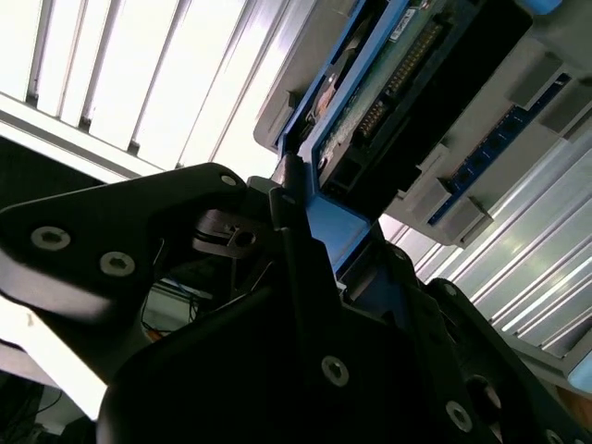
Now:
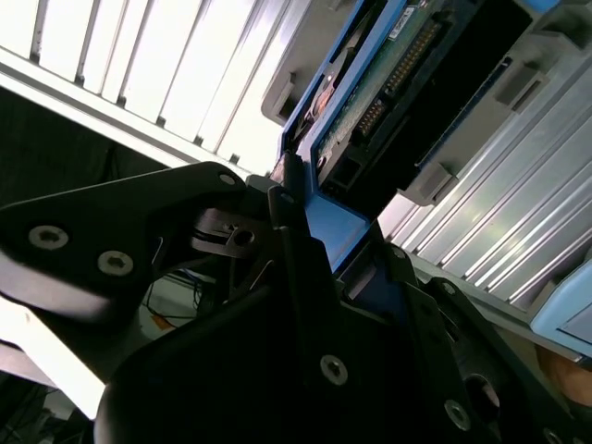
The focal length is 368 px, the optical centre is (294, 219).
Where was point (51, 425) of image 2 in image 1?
[44, 439]
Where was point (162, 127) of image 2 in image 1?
[135, 154]
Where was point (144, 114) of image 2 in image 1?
[113, 140]
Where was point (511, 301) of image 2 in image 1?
[543, 346]
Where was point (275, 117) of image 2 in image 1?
[270, 147]
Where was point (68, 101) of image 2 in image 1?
[21, 123]
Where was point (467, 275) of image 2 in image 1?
[495, 318]
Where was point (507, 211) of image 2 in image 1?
[548, 248]
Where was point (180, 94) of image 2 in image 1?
[156, 116]
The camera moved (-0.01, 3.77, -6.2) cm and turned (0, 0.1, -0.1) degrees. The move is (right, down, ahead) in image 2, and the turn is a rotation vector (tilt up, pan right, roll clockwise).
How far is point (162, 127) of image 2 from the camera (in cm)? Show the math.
Match in image 1: (135, 154)
Lens distortion: small
Corrected for the turn = (135, 154) rotated by (0, -0.1, 0.1) degrees = (134, 154)
Parallax in x = 134 − 162 = -28 px
Pixels from centre = 134 − 294 = -160 px
Depth = (focal length × move right − pixels from centre × move ahead) ÷ parallax = (368 × (-0.01) − (-160) × (-6.2)) ÷ (-28) = (-3.68 − 992) ÷ (-28) = -995.68 ÷ (-28) = 35.6 cm
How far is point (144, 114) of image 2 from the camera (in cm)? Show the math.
Match in image 1: (113, 140)
Lens distortion: small
Corrected for the turn = (113, 140) rotated by (0, -0.1, 0.1) degrees = (112, 140)
Parallax in x = 112 − 144 = -32 px
Pixels from centre = 112 − 294 = -182 px
Depth = (focal length × move right − pixels from centre × move ahead) ÷ parallax = (368 × (-0.01) − (-182) × (-6.2)) ÷ (-32) = (-3.68 − 1128.4) ÷ (-32) = -1132.08 ÷ (-32) = 35.4 cm
